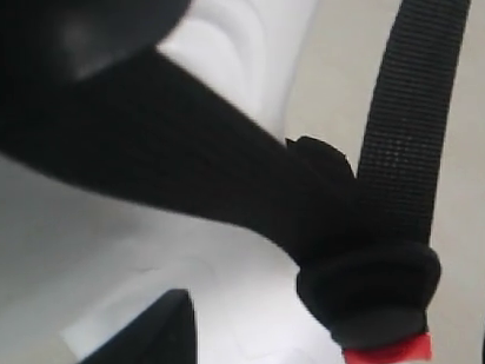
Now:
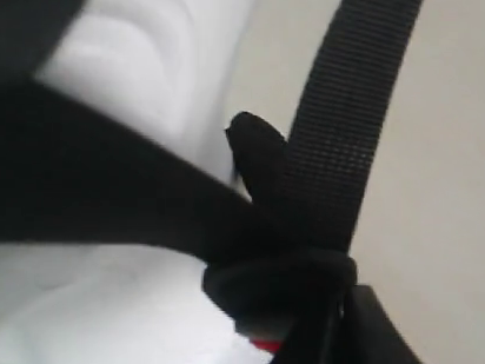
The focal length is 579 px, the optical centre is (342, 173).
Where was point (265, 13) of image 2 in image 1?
[319, 44]
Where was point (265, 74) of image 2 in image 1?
[319, 101]
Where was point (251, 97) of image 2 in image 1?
[306, 122]
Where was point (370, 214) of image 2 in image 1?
hidden
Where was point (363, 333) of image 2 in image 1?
on the gripper
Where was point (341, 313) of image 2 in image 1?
on the gripper
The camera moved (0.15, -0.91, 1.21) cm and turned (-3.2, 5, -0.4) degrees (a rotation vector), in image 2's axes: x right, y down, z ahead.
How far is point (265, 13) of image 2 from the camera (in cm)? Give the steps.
Same point in image 1: (319, 44)
Lens distortion: small
With the camera's turn undone = (319, 44) rotated by (3.2, -5, 0.4) degrees = (268, 8)
Shift in y = 8 - 13 = -5 px, too small to triangulate
Depth by eye ≈ 55.5 cm
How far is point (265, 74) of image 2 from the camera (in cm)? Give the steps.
Same point in image 1: (319, 101)
Lens distortion: small
With the camera's turn undone = (319, 101) rotated by (3.2, -5, 0.4) degrees = (268, 67)
Shift in y = 67 - 74 = -7 px, too small to triangulate
Depth by eye ≈ 48.6 cm
